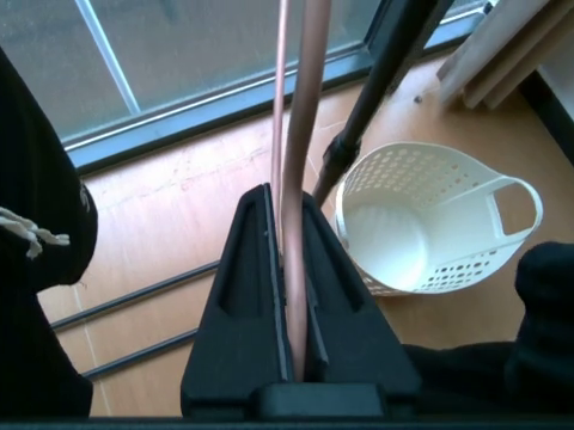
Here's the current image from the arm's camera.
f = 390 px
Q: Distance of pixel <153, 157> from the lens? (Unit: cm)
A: About 127.4 centimeters.
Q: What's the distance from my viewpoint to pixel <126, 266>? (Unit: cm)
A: It's 114.3 centimeters away.
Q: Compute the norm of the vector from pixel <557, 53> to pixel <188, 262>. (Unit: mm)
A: That's roughly 1343 millimeters.
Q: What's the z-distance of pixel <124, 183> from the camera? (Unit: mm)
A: The camera is 1232 millimeters from pixel <124, 183>.
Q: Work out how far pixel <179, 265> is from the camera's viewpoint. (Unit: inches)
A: Close to 45.6 inches.
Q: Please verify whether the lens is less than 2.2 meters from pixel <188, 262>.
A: Yep.
